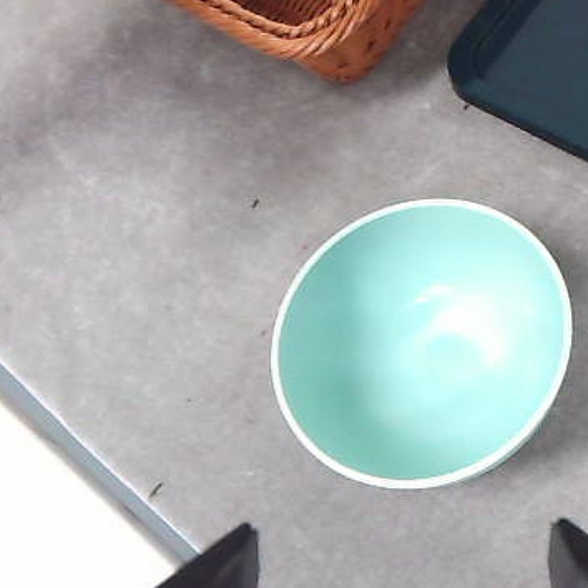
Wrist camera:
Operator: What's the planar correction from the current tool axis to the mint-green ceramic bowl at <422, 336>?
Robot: 0.4 inches right; 1.6 inches down
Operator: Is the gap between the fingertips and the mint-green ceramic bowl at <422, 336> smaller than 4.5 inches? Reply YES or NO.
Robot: NO
